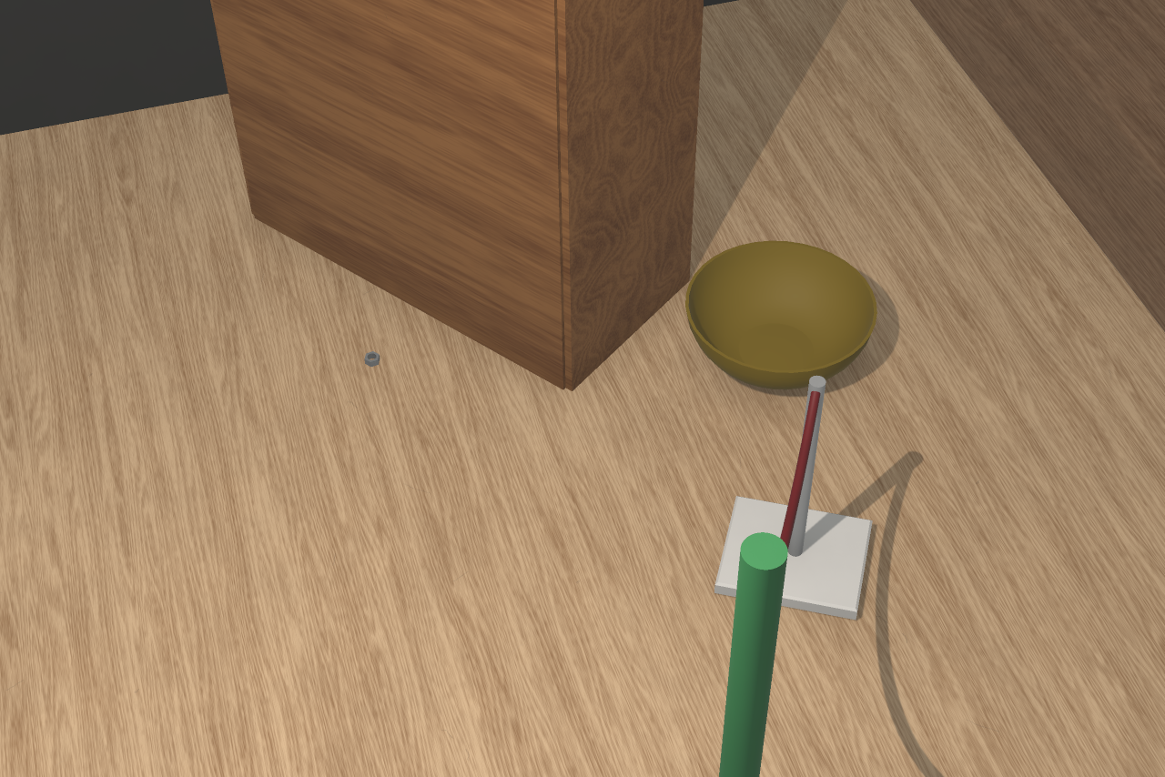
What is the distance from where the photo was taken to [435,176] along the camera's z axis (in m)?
1.521

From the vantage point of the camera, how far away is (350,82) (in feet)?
4.974

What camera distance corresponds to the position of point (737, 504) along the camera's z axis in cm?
148.0

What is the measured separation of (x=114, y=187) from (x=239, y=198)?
5.38 inches

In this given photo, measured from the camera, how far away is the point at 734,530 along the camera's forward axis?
57.46 inches

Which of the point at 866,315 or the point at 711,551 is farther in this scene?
the point at 866,315

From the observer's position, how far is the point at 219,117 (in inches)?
74.23

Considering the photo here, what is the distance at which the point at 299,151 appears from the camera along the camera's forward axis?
1.637m

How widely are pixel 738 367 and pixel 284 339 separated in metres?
0.442

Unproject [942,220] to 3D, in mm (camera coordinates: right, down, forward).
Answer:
(370, -173, 1757)

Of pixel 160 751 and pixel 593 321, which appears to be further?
pixel 593 321

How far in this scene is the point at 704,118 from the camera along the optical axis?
187.7cm

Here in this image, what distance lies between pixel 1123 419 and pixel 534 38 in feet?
2.152

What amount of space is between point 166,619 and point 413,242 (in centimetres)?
42.2

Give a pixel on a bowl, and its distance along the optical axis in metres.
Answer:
(780, 313), 1.655 metres

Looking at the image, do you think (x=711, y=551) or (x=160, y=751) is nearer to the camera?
(x=160, y=751)

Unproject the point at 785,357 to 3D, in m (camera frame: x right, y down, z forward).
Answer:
(0.193, -0.030, 1.618)

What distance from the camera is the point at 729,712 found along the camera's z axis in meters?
1.053
